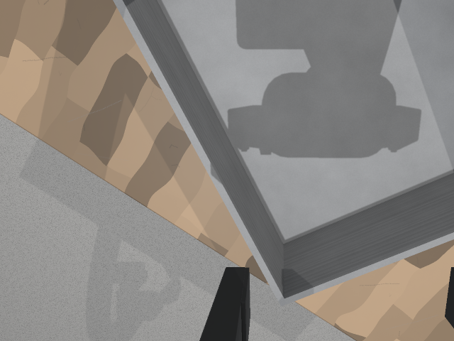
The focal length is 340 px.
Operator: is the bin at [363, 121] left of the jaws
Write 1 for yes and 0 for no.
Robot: 0
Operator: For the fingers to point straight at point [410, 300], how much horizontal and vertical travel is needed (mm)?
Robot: right 102 mm, down 123 mm
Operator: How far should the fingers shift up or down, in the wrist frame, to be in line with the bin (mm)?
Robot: up 41 mm
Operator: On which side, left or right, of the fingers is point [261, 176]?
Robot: left
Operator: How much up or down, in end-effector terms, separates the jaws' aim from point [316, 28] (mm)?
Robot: up 108 mm
